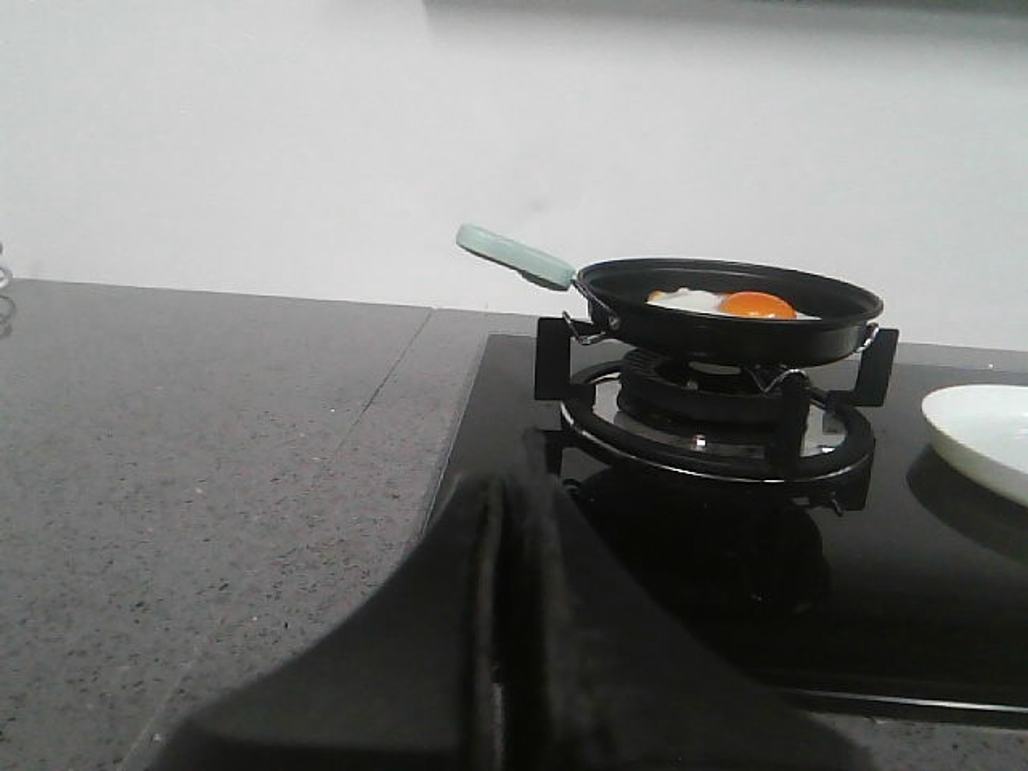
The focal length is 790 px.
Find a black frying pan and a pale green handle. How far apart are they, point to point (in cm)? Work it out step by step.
Black frying pan: pixel (723, 336), depth ≈ 37.3 cm
Pale green handle: pixel (514, 256), depth ≈ 38.1 cm
Difference across the image ≈ 10.6 cm
Depth difference = 38.1 - 37.3 = 0.8 cm
Distance = √(difference across the image² + depth difference²) = √(10.6² + 0.8²) = 10.6 cm
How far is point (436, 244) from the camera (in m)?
0.739
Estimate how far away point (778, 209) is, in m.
0.715
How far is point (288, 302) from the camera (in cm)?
73.4
